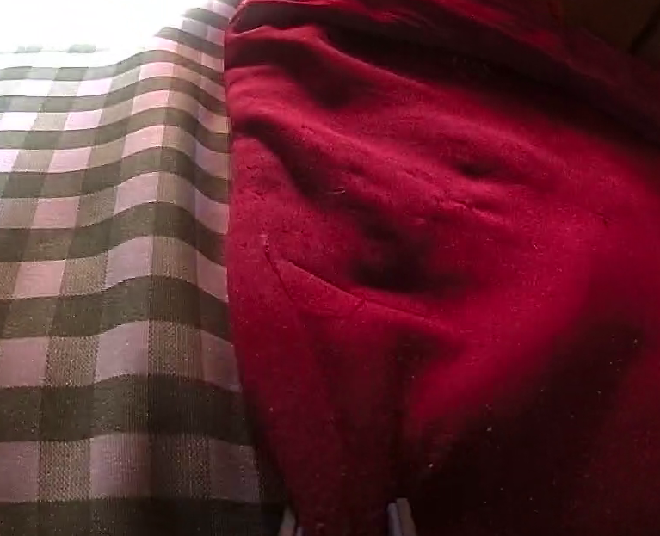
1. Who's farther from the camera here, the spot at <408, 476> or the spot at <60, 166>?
The farther one is the spot at <60, 166>.
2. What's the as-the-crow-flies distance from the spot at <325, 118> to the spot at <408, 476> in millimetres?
I get 175mm.
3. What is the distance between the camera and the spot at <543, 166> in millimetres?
Close to 260mm.
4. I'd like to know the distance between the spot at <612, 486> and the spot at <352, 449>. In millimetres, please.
The distance is about 96mm.
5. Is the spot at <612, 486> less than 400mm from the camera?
Yes.
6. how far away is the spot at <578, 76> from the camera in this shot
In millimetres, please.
Depth: 327mm.
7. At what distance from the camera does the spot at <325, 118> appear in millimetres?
That's 253mm.
